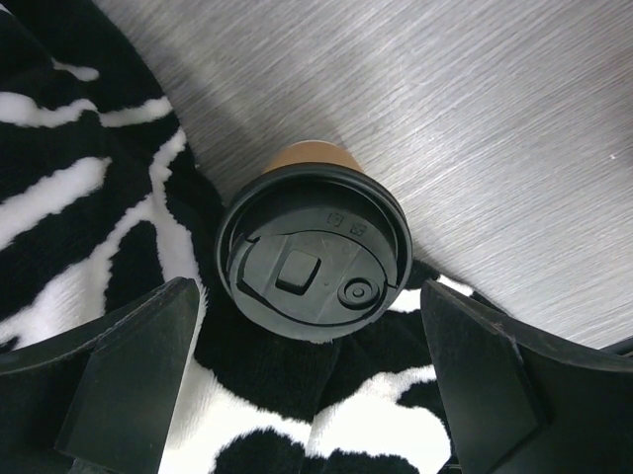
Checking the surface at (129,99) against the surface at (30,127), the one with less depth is the surface at (30,127).
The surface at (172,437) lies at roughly 15 centimetres from the camera.
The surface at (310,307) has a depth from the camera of 17 centimetres.
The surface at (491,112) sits 23 centimetres from the camera.
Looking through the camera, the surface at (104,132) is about 19 centimetres away.
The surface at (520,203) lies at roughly 26 centimetres from the camera.
